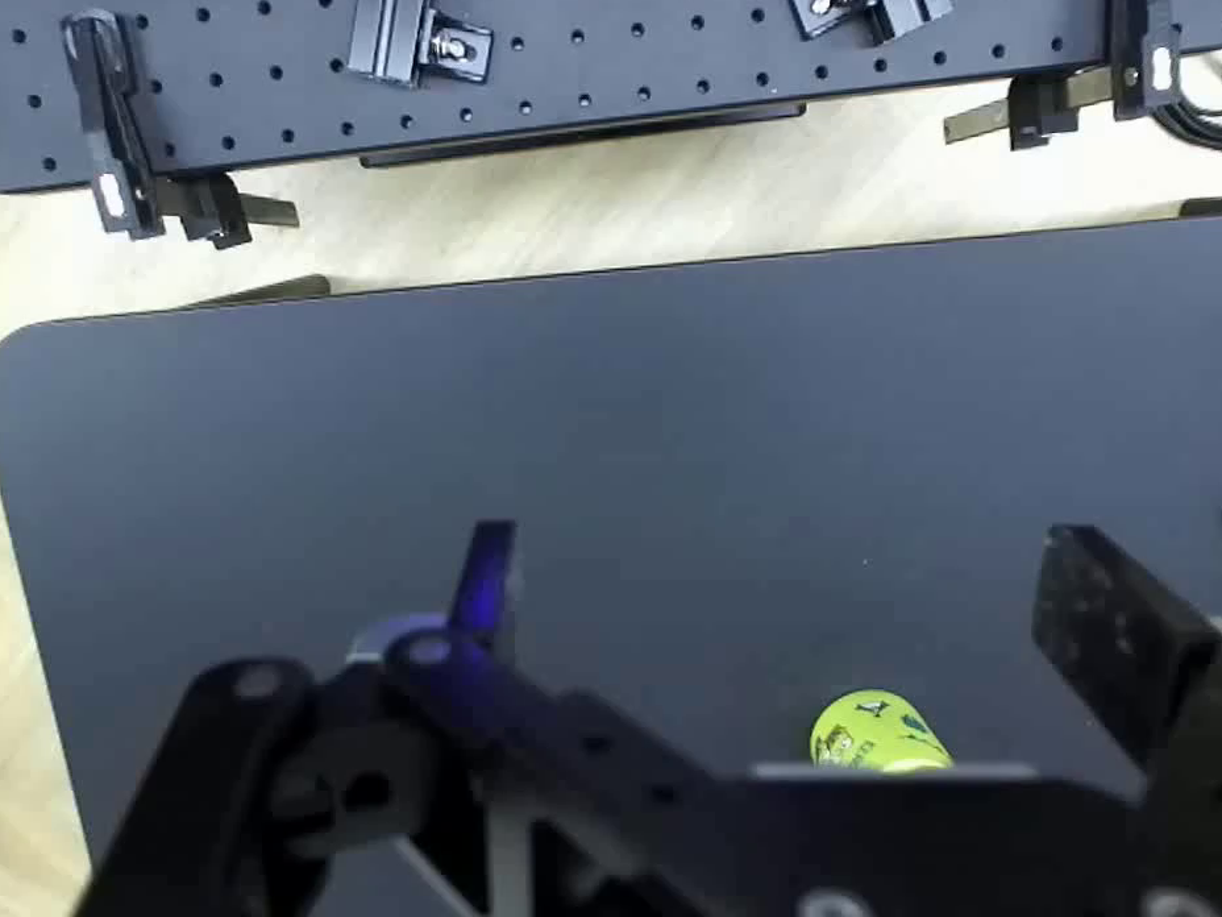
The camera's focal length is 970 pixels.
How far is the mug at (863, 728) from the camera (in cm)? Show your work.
Real span ≈ 8.4 cm
Opposite edges: (815, 723), (936, 736)
Apparent span = √((936 − 815)² + (736 − 723)²) = 122 px
Distance from the camera = focal length × real span ÷ apparent span = 970 × 8.4 ÷ 122 = 66.8 cm
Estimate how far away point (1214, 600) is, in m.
0.690
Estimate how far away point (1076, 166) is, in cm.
135.8
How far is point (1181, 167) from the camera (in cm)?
136.1
